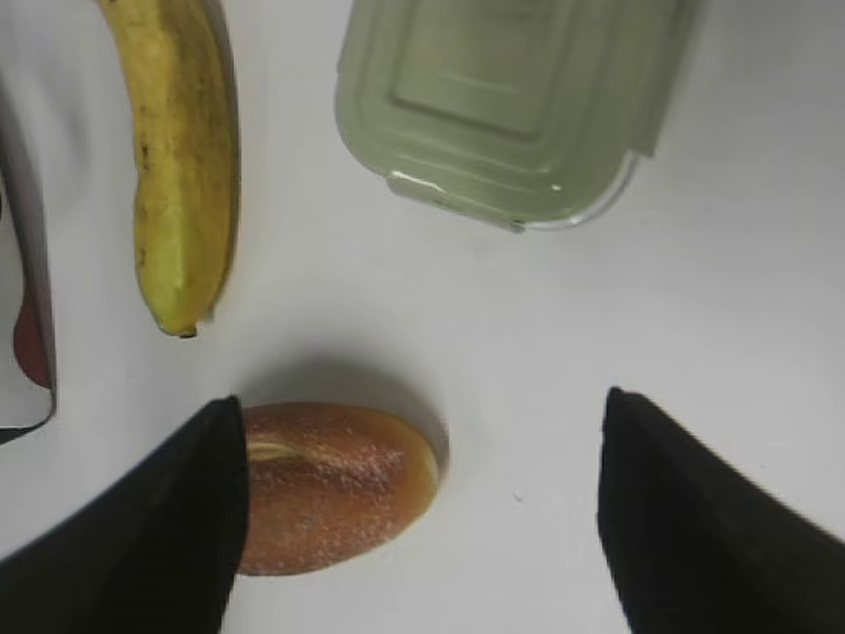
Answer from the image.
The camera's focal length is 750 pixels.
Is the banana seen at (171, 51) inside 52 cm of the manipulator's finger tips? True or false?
true
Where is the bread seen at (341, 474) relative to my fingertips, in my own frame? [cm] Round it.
left by 3 cm, then down by 10 cm, then forward by 12 cm
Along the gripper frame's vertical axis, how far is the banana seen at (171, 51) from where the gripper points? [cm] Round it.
up by 3 cm
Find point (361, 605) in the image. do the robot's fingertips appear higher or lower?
higher
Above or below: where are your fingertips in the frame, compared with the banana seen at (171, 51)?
below
